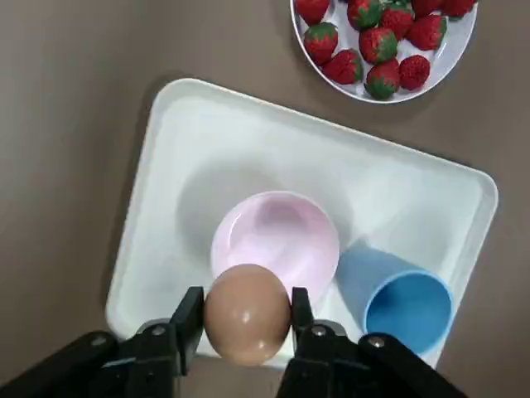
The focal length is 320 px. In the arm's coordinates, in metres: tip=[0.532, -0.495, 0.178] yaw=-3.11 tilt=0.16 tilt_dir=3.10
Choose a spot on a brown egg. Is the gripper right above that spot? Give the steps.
Brown egg: at (247, 314)
Where the gripper would land: (249, 307)
Error right in the picture: about -0.003 m
Error up in the picture: about 0.009 m, after correcting for the viewing angle (in raw pixels, the point is below the landing spot)
Picture right, in the arm's axes = (cos(yaw), sin(yaw)) = (cos(-3.11), sin(-3.11)) = (-1.000, -0.032)
Picture up, in the arm's axes = (-sin(yaw), cos(yaw)) = (0.032, -1.000)
Move = error right * picture right + error up * picture up = -0.003 * (-1.000, -0.032) + 0.009 * (0.032, -1.000) = (0.003, -0.009) m
New position = tip + move = (0.532, -0.495) + (0.003, -0.009) = (0.535, -0.504) m
Length of the move = sqrt(0.003^2 + (-0.009)^2) = 0.009 m
Lined up (within 0.02 m)? 0.009 < 0.02, so yes
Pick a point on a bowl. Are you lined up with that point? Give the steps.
Bowl: at (277, 236)
Where the gripper would land: (249, 307)
Error right in the picture: about 0.043 m
Error up in the picture: about -0.006 m, after correcting for the viewing angle (in raw pixels, the point is above the landing spot)
Picture right, in the arm's axes = (cos(yaw), sin(yaw)) = (cos(-3.11), sin(-3.11)) = (-1.000, -0.032)
Picture up, in the arm's axes = (-sin(yaw), cos(yaw)) = (0.032, -1.000)
Move = error right * picture right + error up * picture up = 0.043 * (-1.000, -0.032) + (-0.006) * (0.032, -1.000) = (-0.043, 0.005) m
New position = tip + move = (0.532, -0.495) + (-0.043, 0.005) = (0.489, -0.490) m
Length of the move = sqrt((-0.043)^2 + 0.005^2) = 0.043 m
Lined up (within 0.02 m)? 0.043 >= 0.02, so no
